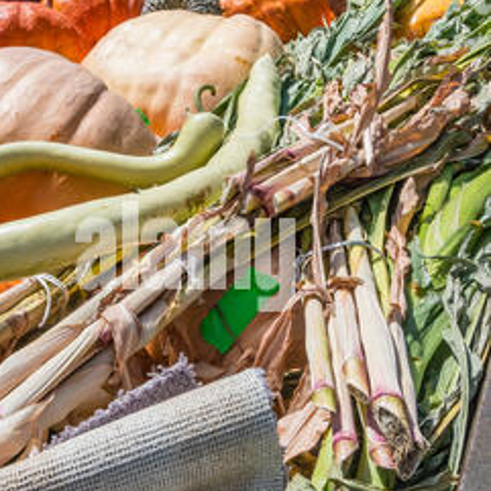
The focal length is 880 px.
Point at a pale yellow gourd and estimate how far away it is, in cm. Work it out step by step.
Position in the image: (178, 62)
Opposite edges: (94, 74), (280, 41)
Size in pixels = √((280 − 94)² + (74 − 41)²) = 189 px
Real size ≈ 34.0 cm
Depth = focal length × real size / size in pixels = 880 × 34.0 / 189 = 158.3 cm
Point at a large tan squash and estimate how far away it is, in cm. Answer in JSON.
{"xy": [23, 117], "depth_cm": 126.9}
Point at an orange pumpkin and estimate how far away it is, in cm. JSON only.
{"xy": [5, 31], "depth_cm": 179.2}
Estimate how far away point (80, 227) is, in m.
1.080
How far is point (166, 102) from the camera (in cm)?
155.0
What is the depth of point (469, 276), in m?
1.040
